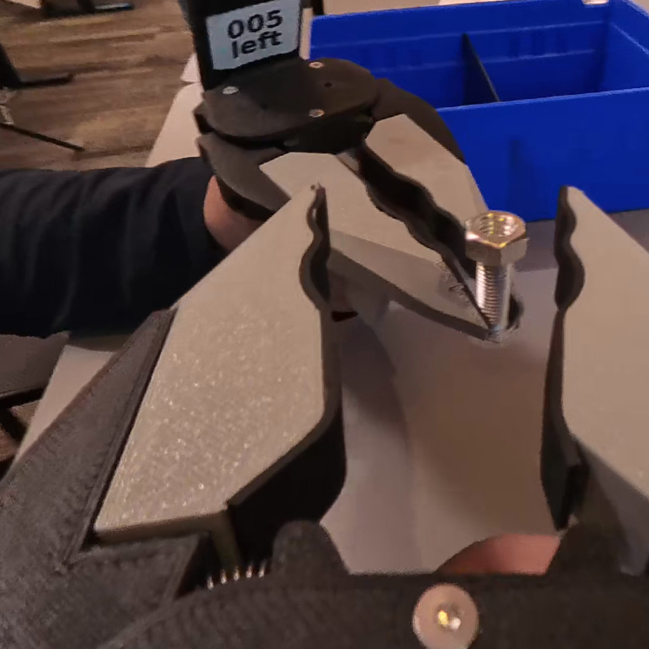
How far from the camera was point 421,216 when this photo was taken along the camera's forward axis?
0.20 m

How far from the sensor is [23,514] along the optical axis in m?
0.07

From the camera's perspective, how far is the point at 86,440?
0.08 m

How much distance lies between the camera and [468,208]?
177 mm

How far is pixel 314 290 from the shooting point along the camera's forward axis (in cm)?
10.1

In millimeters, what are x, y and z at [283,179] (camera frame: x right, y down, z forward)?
(-13, -54, 198)

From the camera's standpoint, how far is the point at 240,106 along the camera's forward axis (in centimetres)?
22.4

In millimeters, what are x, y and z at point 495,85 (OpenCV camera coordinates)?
(165, -234, 480)

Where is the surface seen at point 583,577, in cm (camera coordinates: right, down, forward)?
(2.6, 2.4, 5.4)

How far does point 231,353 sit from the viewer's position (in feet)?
0.29

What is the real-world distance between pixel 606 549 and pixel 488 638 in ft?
0.06

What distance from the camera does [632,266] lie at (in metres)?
0.09

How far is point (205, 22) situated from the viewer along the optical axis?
0.695 ft
